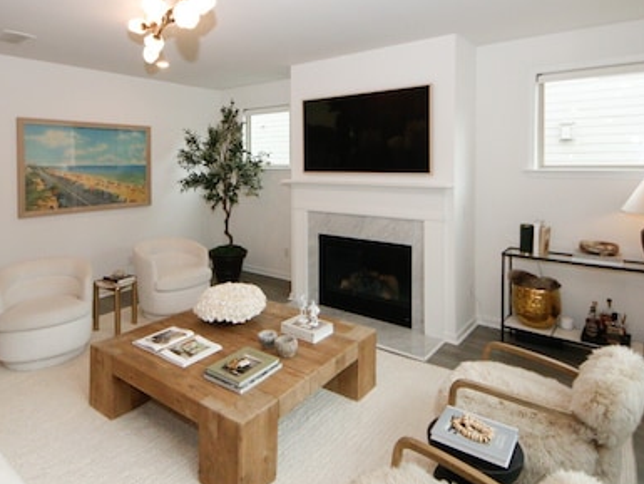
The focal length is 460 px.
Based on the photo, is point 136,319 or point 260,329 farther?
point 136,319

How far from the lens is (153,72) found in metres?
5.22

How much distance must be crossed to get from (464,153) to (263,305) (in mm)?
2345

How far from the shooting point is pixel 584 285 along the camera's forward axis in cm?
418

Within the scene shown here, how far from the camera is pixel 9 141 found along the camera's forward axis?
4.29m

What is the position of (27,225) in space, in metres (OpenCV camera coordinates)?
(-3.12, -0.18, 4.52)

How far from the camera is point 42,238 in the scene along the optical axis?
15.3 feet

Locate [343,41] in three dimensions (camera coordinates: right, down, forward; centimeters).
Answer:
(17, -178, 403)

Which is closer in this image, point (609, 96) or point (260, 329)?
point (260, 329)

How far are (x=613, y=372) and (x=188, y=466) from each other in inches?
80.3

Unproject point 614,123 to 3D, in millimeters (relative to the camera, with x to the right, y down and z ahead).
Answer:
(2348, -974, 3958)

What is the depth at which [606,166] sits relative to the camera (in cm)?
400

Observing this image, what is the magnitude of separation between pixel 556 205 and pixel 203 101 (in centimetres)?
459

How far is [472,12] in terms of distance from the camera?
342 cm

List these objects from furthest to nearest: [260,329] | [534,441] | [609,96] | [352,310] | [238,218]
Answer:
[238,218] → [352,310] → [609,96] → [260,329] → [534,441]

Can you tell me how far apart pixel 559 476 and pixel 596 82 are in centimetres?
366

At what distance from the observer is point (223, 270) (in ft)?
18.9

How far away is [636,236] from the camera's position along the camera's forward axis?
3.90m

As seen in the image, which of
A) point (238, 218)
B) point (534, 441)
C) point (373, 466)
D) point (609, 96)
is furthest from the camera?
point (238, 218)

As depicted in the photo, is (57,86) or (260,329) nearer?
(260,329)

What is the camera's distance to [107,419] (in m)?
2.74

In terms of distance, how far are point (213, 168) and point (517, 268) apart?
12.0 ft

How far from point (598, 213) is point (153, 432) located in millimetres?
3796
